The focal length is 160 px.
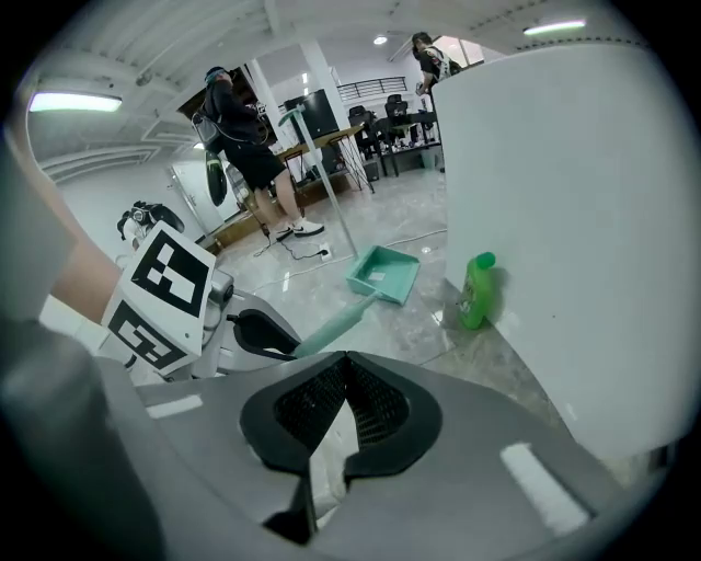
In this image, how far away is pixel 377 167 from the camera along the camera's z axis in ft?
7.105

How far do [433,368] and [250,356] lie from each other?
37.6cm

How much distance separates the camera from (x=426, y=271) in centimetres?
57.0

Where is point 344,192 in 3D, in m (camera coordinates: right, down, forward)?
(-0.096, -1.217, 2.164)

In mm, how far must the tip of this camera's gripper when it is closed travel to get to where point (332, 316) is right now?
466

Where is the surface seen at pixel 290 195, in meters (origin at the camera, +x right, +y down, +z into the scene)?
(-0.449, -0.616, 1.107)

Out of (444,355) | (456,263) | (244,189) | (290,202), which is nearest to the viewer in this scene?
(444,355)

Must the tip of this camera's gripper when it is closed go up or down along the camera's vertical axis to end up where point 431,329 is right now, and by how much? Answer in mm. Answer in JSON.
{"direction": "down", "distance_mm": 84}

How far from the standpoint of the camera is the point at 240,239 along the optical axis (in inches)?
87.61

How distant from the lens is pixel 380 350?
41.6cm

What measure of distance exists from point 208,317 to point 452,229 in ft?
1.668

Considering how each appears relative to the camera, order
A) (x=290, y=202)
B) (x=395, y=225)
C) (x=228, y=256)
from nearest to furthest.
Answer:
1. (x=395, y=225)
2. (x=290, y=202)
3. (x=228, y=256)

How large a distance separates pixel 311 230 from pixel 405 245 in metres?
0.745

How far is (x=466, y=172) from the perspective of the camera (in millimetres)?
260

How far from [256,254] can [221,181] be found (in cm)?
67.0

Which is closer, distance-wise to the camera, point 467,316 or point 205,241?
point 467,316

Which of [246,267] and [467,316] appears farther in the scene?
[246,267]

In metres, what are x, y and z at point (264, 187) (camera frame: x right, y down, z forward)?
(-0.666, -0.696, 1.086)

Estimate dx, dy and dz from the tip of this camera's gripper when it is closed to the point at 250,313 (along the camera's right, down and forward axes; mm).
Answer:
(-108, -13, 62)

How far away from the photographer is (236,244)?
6.801ft

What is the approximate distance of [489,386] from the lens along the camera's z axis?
0.829 feet

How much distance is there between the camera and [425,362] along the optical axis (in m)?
0.352

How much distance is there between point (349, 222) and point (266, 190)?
2.405ft

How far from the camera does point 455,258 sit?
42.4 cm

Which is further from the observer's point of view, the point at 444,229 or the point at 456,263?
the point at 444,229

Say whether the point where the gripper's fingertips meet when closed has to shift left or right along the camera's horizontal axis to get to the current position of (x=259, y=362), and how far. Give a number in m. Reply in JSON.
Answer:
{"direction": "left", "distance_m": 0.084}

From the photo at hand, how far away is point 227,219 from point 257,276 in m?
4.530
